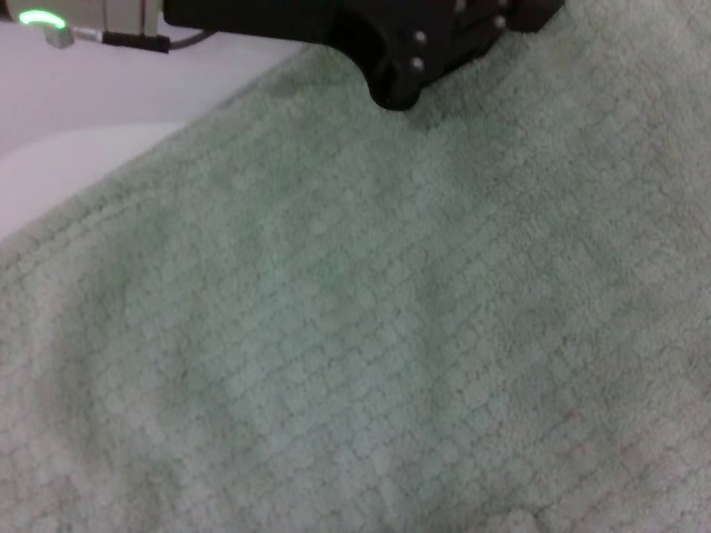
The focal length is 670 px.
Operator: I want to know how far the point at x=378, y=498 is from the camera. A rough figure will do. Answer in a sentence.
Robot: Judging by eye, the point at x=378, y=498 is 0.23 meters from the camera.
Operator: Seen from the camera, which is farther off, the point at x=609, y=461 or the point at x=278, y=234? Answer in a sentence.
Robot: Between the point at x=609, y=461 and the point at x=278, y=234, the greater distance from the camera belongs to the point at x=278, y=234.
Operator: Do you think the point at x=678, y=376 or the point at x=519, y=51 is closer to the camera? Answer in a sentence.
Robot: Depth-wise, of the point at x=678, y=376 and the point at x=519, y=51, the nearer is the point at x=678, y=376.
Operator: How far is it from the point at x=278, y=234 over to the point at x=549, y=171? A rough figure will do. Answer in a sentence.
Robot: The point at x=278, y=234 and the point at x=549, y=171 sit about 0.10 meters from each other.
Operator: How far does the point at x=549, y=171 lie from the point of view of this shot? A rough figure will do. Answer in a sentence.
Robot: Relative to the camera, the point at x=549, y=171 sits at a depth of 0.25 meters.
